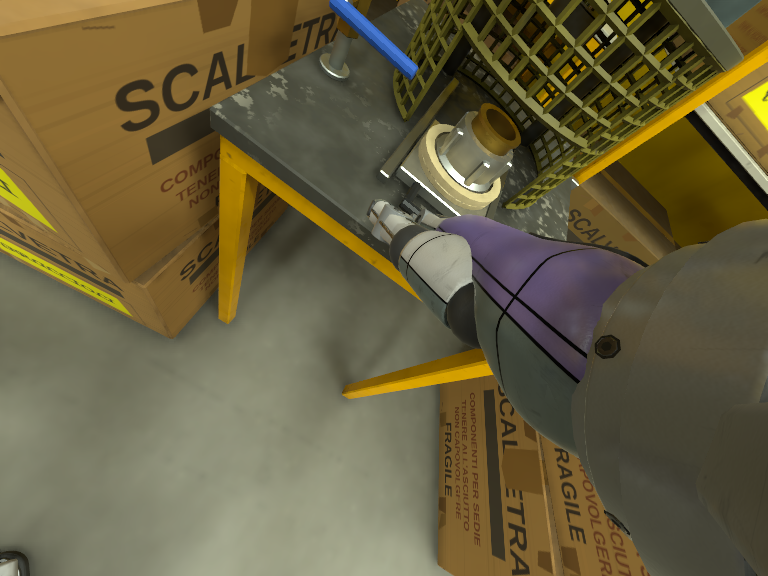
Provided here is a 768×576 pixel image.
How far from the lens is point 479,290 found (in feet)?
0.267

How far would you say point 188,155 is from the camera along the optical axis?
0.342m

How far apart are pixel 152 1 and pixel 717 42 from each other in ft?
1.345

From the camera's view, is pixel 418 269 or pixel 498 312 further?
pixel 418 269

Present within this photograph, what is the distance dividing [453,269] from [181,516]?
0.798m

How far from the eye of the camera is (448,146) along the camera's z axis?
0.303 metres

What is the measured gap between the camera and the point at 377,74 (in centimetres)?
37.5

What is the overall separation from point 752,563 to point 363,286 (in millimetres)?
972

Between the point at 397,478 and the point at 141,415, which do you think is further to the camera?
the point at 397,478

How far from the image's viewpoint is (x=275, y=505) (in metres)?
0.662

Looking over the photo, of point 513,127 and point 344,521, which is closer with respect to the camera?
point 513,127

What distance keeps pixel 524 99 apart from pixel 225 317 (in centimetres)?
71.9

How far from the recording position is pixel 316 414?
772mm

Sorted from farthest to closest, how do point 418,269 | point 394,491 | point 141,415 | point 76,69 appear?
point 394,491 → point 141,415 → point 76,69 → point 418,269

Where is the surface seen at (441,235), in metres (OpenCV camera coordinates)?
(0.021, -0.020, 0.110)

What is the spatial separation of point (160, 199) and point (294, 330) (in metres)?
0.526

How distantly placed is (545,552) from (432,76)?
801 mm

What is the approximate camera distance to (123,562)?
53.1cm

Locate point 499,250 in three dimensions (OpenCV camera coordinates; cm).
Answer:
(3.3, -1.1, 8.5)

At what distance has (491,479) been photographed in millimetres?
701

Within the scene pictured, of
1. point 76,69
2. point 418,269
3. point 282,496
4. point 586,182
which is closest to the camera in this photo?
point 418,269

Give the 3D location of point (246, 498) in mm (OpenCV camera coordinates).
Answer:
(-300, 460, 643)

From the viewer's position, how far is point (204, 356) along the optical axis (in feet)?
2.312
